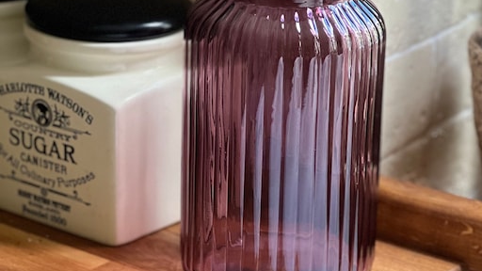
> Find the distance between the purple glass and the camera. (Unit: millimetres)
about 952mm
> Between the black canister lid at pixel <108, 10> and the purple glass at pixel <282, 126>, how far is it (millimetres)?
about 138mm
